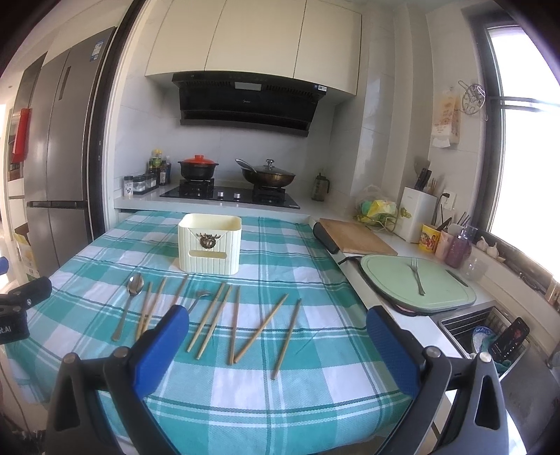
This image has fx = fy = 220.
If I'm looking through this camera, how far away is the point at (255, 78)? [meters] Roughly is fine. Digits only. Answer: 0.92
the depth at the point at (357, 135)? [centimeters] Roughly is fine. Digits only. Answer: 101
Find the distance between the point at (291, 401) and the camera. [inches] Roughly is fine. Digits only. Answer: 10
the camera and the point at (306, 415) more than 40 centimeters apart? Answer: No.
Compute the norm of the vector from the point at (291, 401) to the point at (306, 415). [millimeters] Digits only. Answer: 32
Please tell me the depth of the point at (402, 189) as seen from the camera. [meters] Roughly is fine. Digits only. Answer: 0.94
